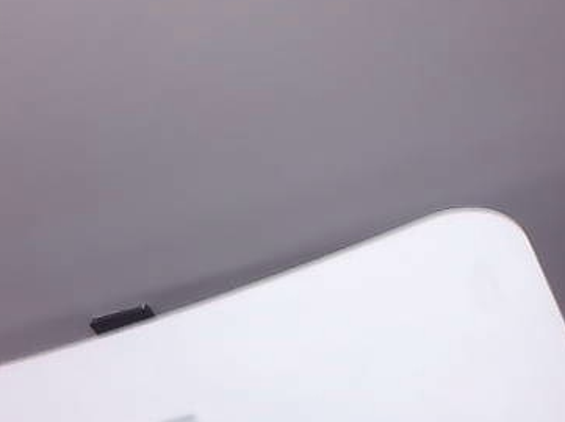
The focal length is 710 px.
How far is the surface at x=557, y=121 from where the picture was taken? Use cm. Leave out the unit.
77.3
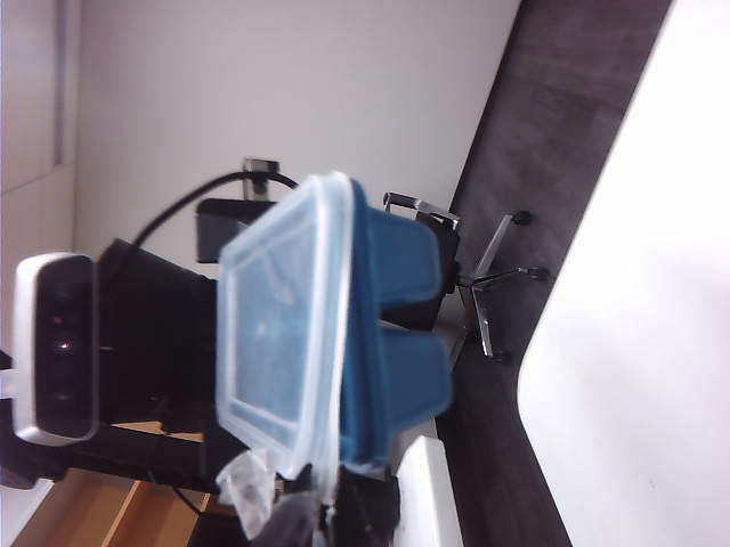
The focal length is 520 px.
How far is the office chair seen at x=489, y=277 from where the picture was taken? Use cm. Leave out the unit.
246.5
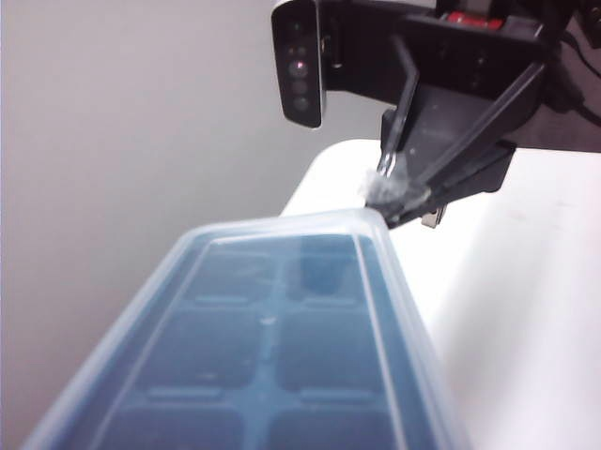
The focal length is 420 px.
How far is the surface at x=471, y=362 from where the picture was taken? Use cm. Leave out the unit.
30.7
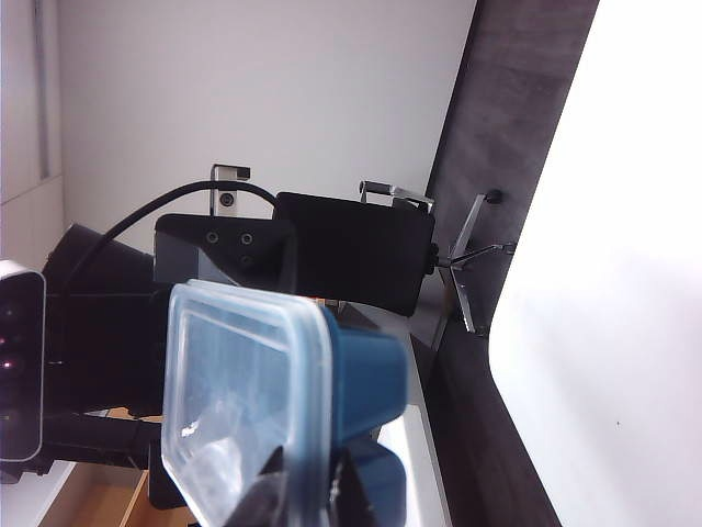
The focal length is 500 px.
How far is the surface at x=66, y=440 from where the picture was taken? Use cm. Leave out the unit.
45.9
